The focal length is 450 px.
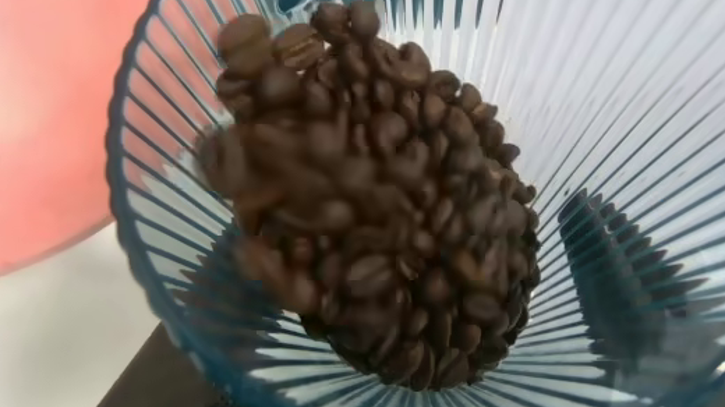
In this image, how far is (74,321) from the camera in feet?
0.595

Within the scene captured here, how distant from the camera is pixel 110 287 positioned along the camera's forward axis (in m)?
0.194

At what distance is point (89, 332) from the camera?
18.8cm

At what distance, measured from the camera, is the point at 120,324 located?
20.0 centimetres

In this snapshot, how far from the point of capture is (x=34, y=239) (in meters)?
0.112

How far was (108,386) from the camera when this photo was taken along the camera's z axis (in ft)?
0.645

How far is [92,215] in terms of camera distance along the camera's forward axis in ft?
0.378

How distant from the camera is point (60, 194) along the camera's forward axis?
0.125 metres
